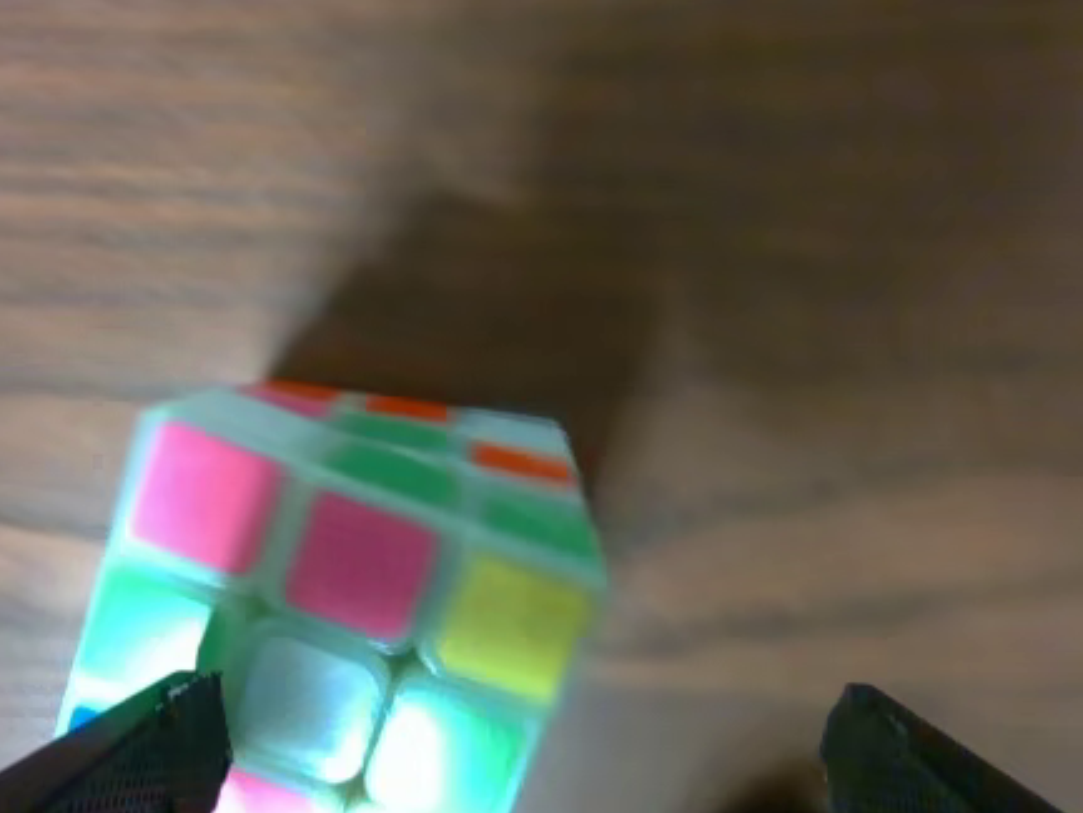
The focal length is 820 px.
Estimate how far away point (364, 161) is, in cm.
13.7
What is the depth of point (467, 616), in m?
0.098
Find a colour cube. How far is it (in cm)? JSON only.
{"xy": [352, 560], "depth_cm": 9.7}
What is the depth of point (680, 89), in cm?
13.2
